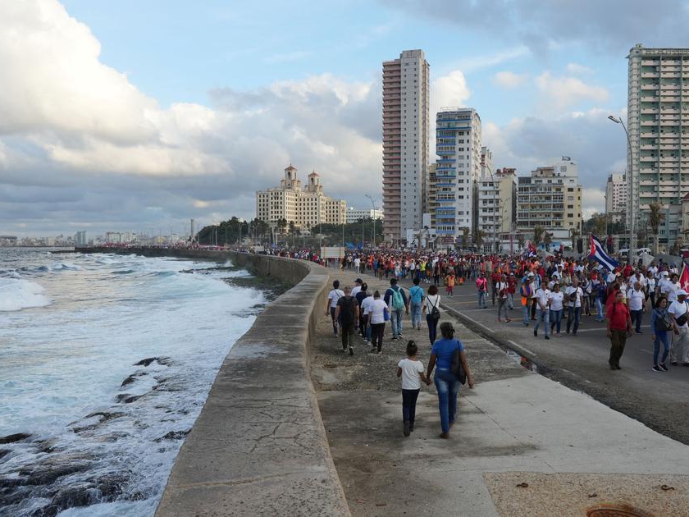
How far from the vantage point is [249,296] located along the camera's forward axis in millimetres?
37160

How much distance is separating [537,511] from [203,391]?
302 inches

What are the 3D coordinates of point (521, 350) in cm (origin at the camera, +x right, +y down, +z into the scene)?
(409, 212, 1376)

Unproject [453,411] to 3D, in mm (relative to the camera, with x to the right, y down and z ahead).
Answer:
(1367, 1923, 7496)

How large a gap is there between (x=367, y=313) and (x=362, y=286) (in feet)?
4.68

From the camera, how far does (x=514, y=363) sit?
12.0 m

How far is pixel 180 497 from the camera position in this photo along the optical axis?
4.66m

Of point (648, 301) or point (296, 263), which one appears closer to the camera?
point (648, 301)

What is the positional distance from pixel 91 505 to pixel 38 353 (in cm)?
1178

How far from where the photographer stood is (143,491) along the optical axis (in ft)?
22.0

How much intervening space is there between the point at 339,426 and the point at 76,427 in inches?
173

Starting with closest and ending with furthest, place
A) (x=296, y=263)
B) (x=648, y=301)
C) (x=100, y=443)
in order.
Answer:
(x=100, y=443)
(x=648, y=301)
(x=296, y=263)

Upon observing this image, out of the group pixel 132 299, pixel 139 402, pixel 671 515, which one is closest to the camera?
pixel 671 515

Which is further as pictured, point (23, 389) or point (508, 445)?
point (23, 389)

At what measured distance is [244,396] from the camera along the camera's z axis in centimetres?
779

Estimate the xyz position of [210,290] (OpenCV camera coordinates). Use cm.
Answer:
(-902, 219, 4051)

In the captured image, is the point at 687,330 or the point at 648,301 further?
the point at 648,301

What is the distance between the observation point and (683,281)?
14.8 meters

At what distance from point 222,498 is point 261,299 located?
1202 inches

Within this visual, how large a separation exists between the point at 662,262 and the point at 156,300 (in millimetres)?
26365

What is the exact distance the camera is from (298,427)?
21.3 ft

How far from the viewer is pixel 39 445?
869cm

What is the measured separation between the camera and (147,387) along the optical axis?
467 inches
